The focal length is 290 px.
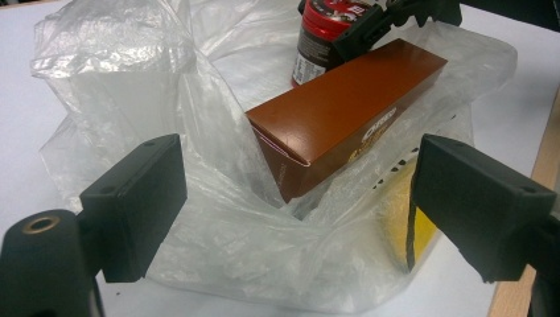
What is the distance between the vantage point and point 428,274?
16.4 centimetres

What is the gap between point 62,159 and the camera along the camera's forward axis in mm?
176

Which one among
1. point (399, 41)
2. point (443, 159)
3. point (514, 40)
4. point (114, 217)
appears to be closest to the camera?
point (114, 217)

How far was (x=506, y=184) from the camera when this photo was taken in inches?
2.66

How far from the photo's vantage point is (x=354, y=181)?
154mm

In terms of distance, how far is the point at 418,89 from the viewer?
0.684ft

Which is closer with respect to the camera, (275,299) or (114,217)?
(114,217)

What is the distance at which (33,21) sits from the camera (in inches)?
11.83

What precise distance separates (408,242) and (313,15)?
6.92 inches

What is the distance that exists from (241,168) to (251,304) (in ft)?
0.223

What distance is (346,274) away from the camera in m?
0.152

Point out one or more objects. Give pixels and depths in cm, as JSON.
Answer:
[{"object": "box", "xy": [344, 111], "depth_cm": 16.9}, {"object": "can", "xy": [317, 45], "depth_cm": 22.7}]

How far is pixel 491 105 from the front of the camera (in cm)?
31.0

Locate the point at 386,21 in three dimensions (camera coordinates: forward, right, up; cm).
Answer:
(20.9, 7.8, 10.0)

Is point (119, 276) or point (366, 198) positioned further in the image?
point (366, 198)

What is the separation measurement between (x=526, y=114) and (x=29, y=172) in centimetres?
44.3

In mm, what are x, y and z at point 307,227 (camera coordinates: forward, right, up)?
(125, 12, -30)

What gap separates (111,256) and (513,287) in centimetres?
20.6
